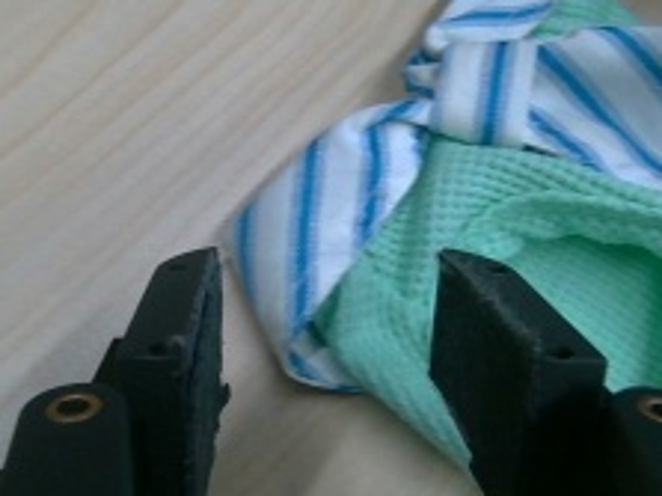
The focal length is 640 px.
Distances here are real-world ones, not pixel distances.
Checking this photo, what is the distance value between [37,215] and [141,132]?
32mm

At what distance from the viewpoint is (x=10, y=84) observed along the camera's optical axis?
15.3 cm

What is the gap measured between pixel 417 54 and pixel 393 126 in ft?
0.131

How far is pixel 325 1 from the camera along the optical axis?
0.612ft

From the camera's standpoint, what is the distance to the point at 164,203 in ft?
0.478

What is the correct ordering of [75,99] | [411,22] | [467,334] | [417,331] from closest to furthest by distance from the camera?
1. [467,334]
2. [417,331]
3. [75,99]
4. [411,22]

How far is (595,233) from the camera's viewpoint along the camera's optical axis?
5.74 inches

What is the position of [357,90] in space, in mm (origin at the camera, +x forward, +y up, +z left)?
(173, 42, -7)

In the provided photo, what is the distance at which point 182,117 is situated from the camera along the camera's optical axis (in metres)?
0.158

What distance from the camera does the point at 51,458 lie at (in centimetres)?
5.9

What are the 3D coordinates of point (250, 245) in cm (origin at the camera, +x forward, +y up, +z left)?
(13.6, 0.1, 1.7)

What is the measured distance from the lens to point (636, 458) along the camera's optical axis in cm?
6.3

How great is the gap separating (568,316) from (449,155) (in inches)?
1.75

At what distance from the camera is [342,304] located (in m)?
0.132

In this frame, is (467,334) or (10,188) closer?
(467,334)

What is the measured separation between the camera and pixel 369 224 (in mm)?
135

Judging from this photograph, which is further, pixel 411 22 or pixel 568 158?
pixel 411 22

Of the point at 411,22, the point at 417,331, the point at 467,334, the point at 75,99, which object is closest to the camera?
the point at 467,334

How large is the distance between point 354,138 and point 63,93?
74mm

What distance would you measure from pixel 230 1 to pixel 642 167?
4.53 inches

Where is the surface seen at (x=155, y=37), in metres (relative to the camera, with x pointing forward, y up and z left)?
(0.169, 0.056, 0.047)

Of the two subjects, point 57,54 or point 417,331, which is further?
point 57,54

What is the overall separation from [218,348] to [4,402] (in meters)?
0.054
